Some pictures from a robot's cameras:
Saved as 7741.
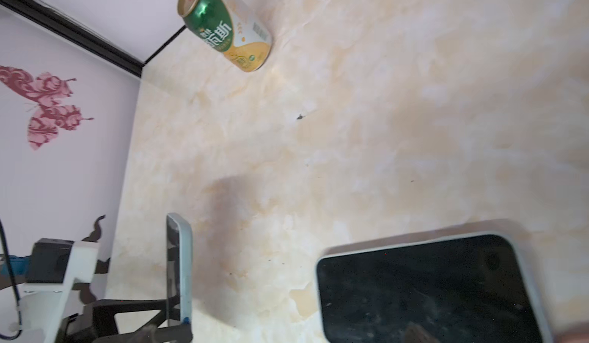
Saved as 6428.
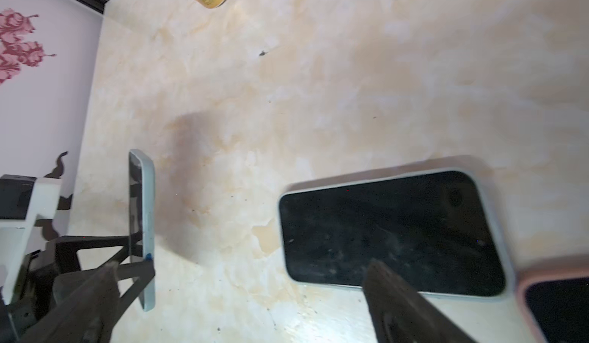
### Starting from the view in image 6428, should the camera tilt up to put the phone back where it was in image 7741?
yes

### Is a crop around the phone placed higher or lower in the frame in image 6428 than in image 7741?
higher

